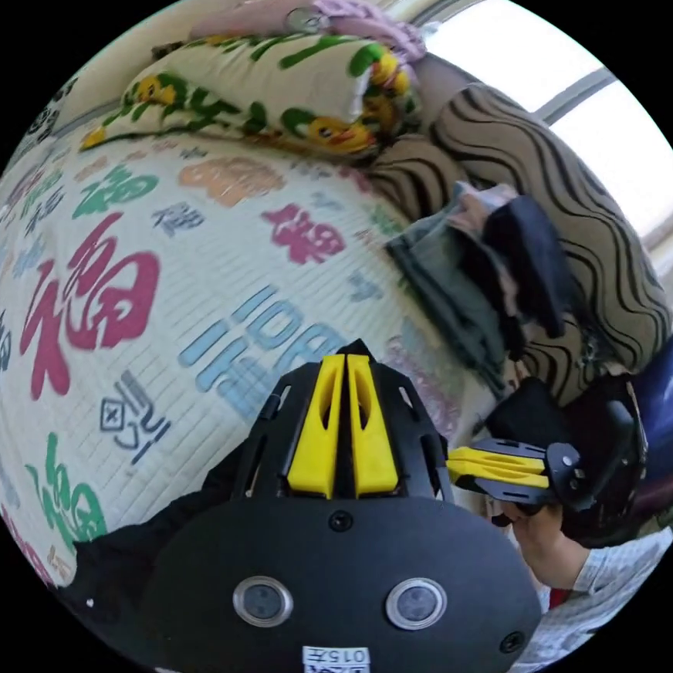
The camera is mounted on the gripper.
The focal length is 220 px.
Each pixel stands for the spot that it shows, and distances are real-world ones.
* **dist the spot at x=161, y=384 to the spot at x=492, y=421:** 39.6 centimeters
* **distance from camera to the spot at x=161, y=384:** 15.1 centimeters
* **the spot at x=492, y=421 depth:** 24.4 centimeters
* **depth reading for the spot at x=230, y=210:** 27.0 centimeters
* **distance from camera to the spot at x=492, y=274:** 30.8 centimeters
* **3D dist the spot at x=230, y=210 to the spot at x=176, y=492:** 34.5 centimeters
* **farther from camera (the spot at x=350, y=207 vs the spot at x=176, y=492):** the spot at x=350, y=207
